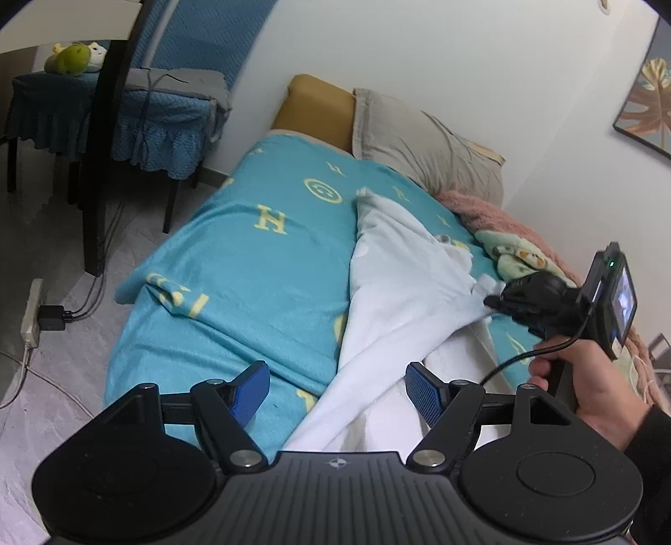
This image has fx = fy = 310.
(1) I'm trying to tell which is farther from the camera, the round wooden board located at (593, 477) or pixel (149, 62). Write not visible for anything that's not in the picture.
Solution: not visible
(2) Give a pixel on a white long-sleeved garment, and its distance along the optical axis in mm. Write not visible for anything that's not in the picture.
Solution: (402, 285), 372 mm
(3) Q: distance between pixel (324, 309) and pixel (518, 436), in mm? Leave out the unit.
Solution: 255
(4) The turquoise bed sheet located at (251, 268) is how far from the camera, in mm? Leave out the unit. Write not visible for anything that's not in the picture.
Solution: 315
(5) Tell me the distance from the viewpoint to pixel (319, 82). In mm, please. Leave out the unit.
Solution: 900
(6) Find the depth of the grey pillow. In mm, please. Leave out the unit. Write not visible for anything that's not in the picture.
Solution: 922
